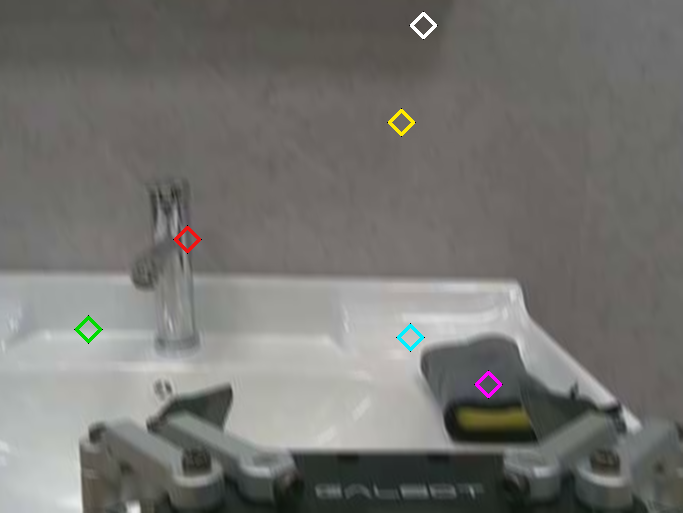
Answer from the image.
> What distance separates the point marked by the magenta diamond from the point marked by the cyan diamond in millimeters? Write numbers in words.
Two hundred two millimetres
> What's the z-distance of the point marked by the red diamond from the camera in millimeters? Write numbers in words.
Six hundred sixty-five millimetres
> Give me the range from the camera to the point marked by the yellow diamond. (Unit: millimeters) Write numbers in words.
Seven hundred twenty-four millimetres
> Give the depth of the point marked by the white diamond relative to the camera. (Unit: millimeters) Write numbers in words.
Seven hundred three millimetres
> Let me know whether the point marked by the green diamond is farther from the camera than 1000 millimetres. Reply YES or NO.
NO
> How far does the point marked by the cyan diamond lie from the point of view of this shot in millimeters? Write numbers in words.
Seven hundred four millimetres
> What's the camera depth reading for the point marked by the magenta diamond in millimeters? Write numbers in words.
Five hundred seven millimetres
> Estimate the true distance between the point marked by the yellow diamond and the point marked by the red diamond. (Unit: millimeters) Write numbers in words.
Two hundred eighty-two millimetres
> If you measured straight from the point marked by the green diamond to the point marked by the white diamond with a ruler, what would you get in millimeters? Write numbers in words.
Five hundred thirty-one millimetres
